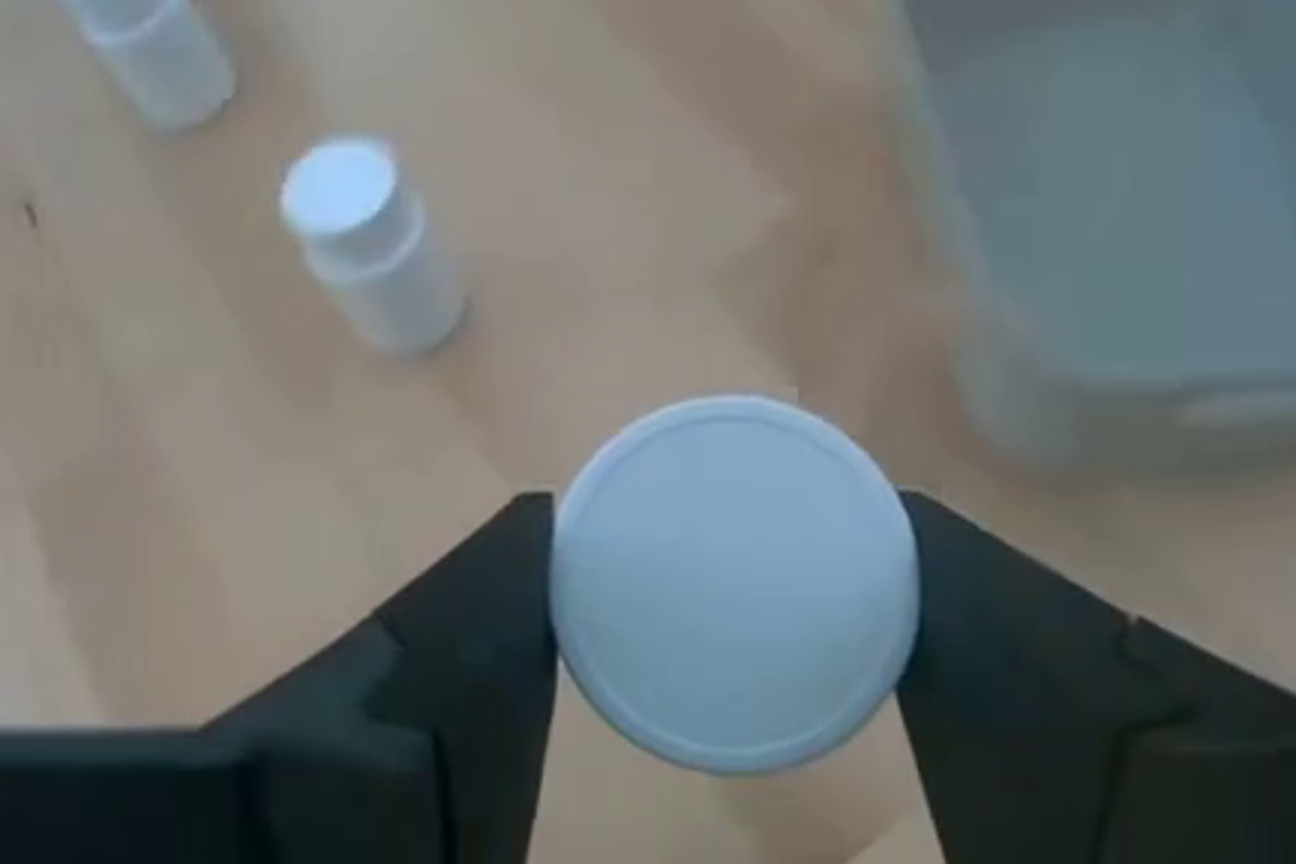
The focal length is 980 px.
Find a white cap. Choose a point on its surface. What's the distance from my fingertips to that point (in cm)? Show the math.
Where the fingertips would meet: at (696, 564), depth ≈ 10.9 cm
White cap: at (736, 559), depth ≈ 9.2 cm
Ahead = object depth − fingertip depth = 9.2 − 10.9 = -1.7 cm
Right of the fingertips ≈ 0.2 cm
Down from the fingertips ≈ -0.3 cm
Straight-line distance = √(ahead² + right² + down²) = √((-1.7)² + 0.2² + (-0.3)²) = 1.7 cm
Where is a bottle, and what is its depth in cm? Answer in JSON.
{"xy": [349, 208], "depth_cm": 28.4}
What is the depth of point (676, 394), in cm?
32.0
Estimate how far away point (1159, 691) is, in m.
0.065
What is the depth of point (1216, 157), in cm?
33.1
